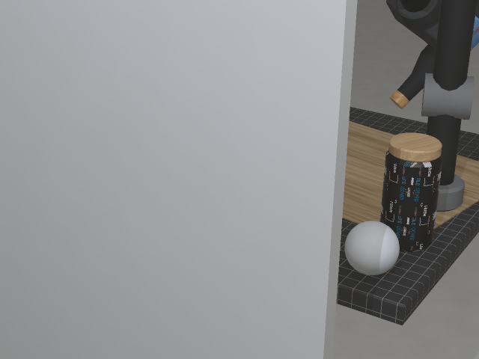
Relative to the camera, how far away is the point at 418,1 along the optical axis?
4.212 feet

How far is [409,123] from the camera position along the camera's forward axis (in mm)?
1552

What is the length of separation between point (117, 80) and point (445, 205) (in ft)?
1.935

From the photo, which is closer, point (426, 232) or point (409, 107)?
point (426, 232)

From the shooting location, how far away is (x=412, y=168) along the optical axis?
1.066m

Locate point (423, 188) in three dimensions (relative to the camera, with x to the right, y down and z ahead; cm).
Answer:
(22.8, 1.1, 107.7)

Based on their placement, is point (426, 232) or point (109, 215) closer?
point (109, 215)

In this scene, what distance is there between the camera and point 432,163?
1.070m

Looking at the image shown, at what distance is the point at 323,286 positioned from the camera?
763 mm

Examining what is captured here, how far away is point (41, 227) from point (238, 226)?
0.865 feet

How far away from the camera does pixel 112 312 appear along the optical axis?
930 millimetres

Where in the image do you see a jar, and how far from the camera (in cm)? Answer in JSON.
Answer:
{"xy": [412, 188], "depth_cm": 107.7}

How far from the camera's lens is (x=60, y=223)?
0.925 metres

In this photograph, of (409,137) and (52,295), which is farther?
(409,137)

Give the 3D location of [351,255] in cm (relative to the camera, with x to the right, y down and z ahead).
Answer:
(13.5, 9.2, 104.8)

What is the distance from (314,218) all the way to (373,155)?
27.05 inches

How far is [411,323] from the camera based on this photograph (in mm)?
2041

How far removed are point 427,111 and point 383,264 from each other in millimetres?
255
